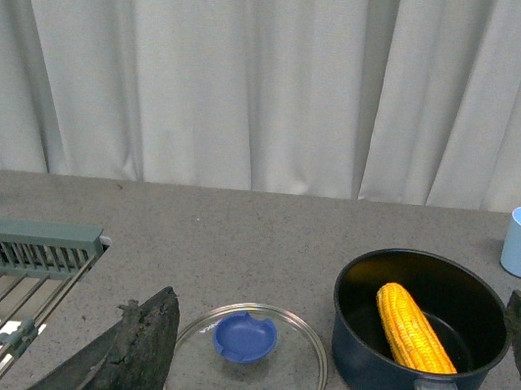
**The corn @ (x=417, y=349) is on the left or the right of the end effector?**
Hmm, right.

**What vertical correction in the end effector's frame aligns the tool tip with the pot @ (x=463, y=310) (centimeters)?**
Shift 22.6cm down.

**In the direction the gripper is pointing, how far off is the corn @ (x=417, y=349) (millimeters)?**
180mm in the pointing direction.

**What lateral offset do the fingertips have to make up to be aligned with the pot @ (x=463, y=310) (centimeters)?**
Close to 16.9cm right.

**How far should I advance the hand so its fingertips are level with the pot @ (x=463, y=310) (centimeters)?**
Looks like 25.3cm.

